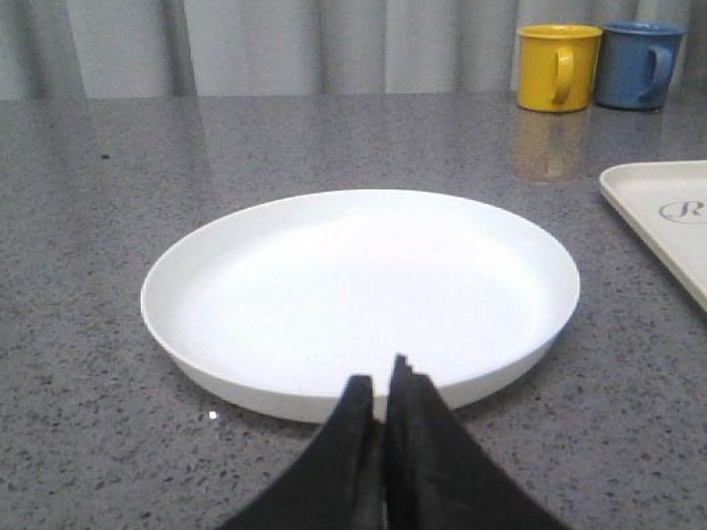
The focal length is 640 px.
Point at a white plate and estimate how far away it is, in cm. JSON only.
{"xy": [290, 296], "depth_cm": 30.0}
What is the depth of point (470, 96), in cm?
68.2
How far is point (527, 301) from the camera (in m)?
0.28
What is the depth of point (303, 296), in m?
0.30
